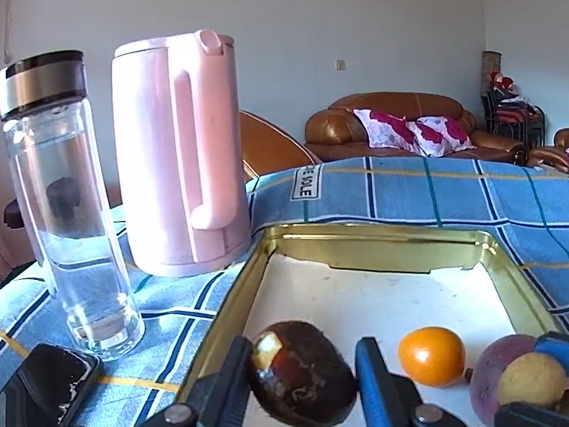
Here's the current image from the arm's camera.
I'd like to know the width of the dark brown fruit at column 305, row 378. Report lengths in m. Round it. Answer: roughly 0.03m
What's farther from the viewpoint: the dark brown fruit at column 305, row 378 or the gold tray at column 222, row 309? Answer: the gold tray
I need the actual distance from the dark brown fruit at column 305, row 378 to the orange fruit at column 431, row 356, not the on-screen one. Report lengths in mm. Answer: roughly 108mm
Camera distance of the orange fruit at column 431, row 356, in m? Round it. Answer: roughly 0.18m
